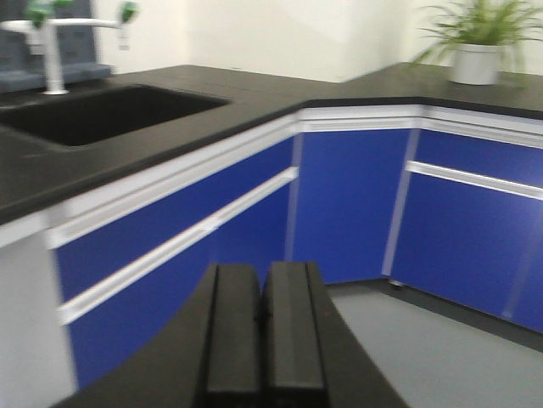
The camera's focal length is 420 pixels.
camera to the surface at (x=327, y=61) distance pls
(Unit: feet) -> ~4.6 ft
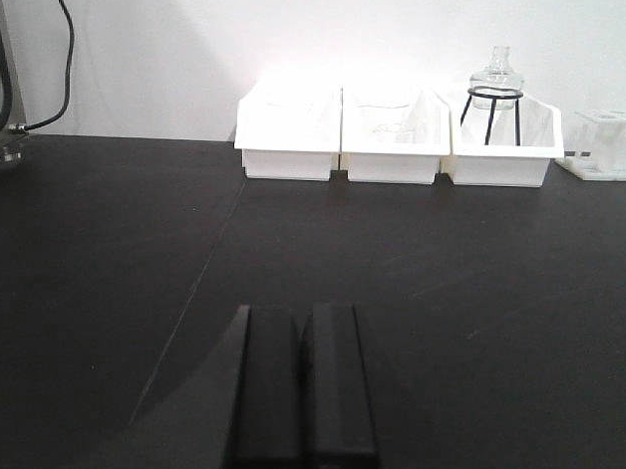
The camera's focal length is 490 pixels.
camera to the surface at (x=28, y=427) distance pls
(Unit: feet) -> ~1.1 ft
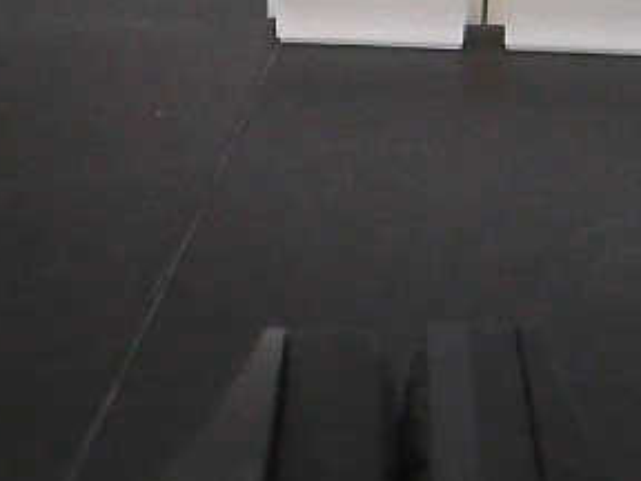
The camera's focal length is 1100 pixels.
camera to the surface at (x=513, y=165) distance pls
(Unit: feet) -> ~1.9 ft
